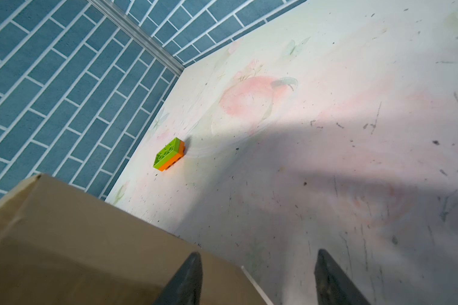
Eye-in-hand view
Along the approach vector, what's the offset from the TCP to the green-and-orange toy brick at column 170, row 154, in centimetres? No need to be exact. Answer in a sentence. For the fingertips to be even with the green-and-orange toy brick at column 170, row 154, the arm must advance 27cm.
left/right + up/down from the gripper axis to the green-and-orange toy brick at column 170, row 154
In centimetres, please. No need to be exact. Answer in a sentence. The in-plane displacement from the gripper axis to the green-and-orange toy brick at column 170, row 154 amounts to 15cm to the left and 10cm down.
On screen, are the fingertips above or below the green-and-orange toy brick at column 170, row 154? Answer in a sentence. In the shot, the fingertips are below the green-and-orange toy brick at column 170, row 154.
